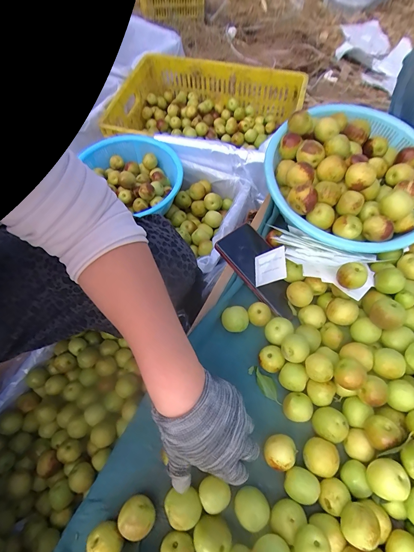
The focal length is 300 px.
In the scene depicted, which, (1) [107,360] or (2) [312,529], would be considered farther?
(1) [107,360]

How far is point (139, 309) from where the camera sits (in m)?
0.29

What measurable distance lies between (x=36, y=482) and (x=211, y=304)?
416 millimetres

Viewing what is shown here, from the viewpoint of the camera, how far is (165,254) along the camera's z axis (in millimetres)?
374

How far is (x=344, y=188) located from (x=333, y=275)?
13.6 centimetres

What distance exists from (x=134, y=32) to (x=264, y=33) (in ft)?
3.58

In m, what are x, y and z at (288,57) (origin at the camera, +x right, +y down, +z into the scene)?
(0.386, -1.032, 1.402)

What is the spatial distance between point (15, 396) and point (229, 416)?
1.503 feet

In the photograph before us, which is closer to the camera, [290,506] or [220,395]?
[220,395]

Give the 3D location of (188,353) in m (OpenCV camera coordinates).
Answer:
(-0.018, 0.076, 0.293)

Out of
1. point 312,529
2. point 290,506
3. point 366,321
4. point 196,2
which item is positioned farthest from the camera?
point 196,2

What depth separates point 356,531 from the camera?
0.29 meters

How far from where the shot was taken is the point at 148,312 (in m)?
0.29

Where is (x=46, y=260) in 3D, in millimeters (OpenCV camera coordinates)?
(-212, -20, 392)

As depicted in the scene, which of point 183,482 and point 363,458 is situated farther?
point 363,458

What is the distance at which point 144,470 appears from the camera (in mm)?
357

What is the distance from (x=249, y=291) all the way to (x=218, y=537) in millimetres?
293

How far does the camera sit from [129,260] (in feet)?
1.01

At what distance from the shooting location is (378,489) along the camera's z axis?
310 millimetres

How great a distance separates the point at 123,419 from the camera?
0.50m

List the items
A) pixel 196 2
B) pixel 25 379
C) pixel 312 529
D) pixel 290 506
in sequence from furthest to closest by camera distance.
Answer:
pixel 196 2 → pixel 25 379 → pixel 290 506 → pixel 312 529

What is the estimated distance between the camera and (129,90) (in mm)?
881

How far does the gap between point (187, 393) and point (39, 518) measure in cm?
41.5
